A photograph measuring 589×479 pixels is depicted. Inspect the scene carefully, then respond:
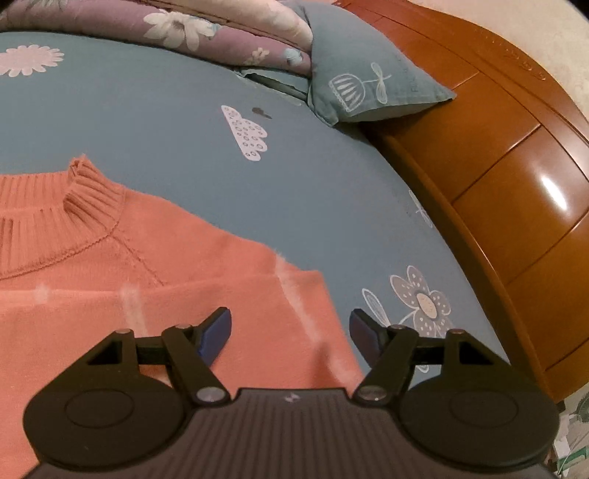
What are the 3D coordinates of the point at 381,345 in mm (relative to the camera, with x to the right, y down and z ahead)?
(37, 39, 102)

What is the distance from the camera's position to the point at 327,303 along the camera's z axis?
0.765ft

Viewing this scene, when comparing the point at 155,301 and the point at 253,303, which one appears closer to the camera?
the point at 155,301

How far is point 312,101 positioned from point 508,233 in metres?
0.590

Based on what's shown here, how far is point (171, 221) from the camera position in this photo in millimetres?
186

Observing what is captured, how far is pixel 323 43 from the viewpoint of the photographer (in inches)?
22.92

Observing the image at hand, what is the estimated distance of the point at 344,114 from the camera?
0.608 meters

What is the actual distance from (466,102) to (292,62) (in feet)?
1.654

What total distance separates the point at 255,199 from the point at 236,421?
24.4 cm

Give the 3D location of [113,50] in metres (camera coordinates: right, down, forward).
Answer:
(-0.317, -0.353, 0.312)

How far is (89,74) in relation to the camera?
239 millimetres

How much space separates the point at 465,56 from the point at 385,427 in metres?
1.016

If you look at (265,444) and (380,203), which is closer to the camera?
(265,444)

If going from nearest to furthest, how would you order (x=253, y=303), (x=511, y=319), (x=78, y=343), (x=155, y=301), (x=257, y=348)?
(x=78, y=343) < (x=155, y=301) < (x=257, y=348) < (x=253, y=303) < (x=511, y=319)

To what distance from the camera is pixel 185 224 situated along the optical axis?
192 millimetres

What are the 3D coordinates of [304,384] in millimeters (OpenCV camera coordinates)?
(9, 91, 167)

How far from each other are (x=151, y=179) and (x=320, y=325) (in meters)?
0.188

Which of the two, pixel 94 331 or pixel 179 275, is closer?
pixel 94 331

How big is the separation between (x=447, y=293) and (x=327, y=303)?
1.086 ft

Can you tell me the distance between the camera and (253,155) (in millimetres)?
327

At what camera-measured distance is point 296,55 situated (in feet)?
1.921

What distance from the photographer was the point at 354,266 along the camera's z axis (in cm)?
31.0

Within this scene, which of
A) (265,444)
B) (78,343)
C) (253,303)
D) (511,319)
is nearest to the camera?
(265,444)
